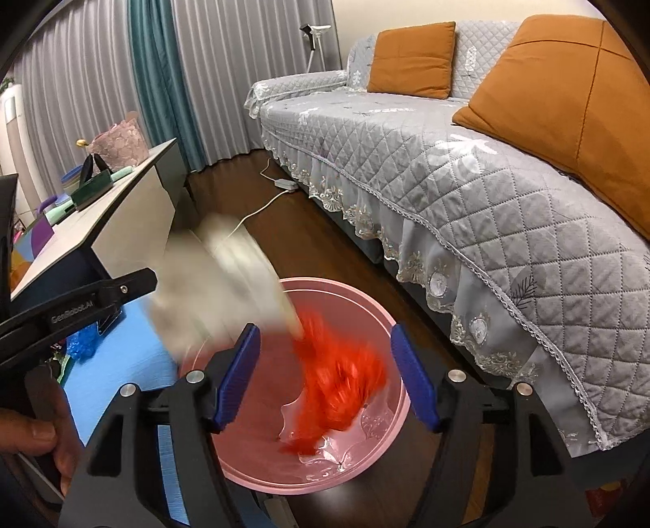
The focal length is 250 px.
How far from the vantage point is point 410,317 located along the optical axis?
0.561m

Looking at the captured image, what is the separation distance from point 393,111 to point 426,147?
0.800ft

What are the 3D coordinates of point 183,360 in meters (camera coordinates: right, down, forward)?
(-0.154, 0.102, 0.227)

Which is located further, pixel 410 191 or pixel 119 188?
pixel 119 188

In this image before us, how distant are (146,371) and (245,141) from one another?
2104 millimetres

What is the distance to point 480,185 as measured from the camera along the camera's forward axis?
0.237m

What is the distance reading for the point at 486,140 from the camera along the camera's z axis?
26.0cm

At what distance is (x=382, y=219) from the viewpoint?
48.3 centimetres

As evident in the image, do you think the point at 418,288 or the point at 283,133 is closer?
the point at 418,288

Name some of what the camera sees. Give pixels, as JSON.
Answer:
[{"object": "blurred red wrapper", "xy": [337, 374]}]

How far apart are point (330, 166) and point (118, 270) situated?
21.65 inches

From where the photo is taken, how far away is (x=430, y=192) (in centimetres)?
32.0

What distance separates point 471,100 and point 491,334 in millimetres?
374

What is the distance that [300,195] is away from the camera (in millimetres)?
1107

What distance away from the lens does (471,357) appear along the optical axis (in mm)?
378

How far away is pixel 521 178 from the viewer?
0.190 meters

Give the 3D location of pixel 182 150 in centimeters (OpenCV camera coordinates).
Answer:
(-115.9, -94.1, 163.0)
